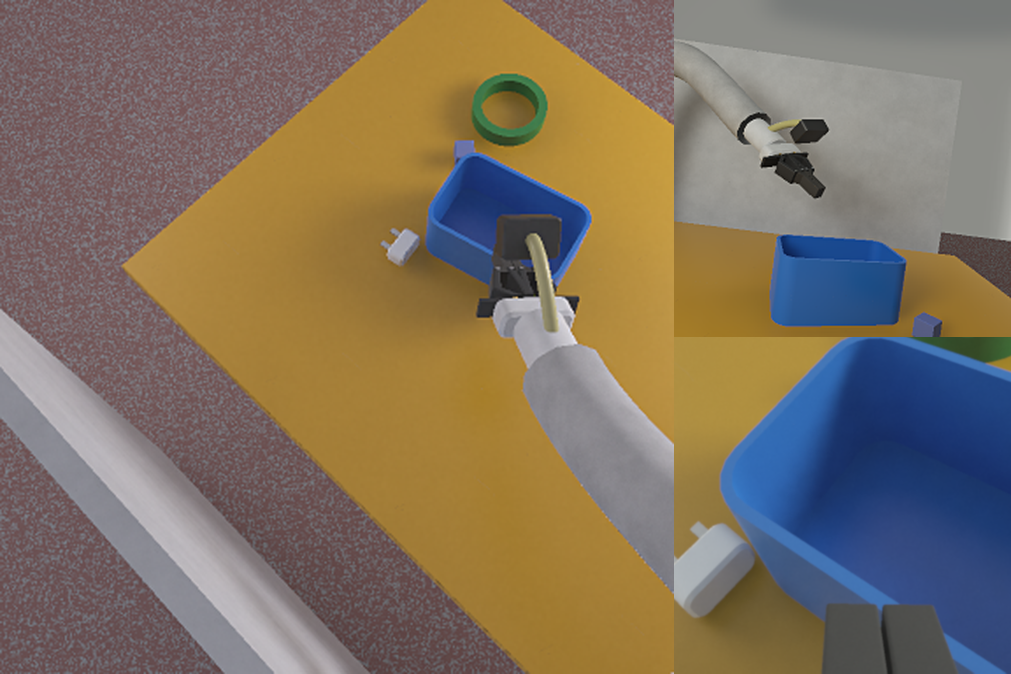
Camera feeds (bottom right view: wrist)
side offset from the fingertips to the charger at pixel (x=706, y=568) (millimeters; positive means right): -67
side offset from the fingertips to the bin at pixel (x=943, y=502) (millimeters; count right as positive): 56
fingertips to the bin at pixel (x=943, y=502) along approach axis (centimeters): 17
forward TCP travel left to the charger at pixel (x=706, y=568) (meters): 0.14
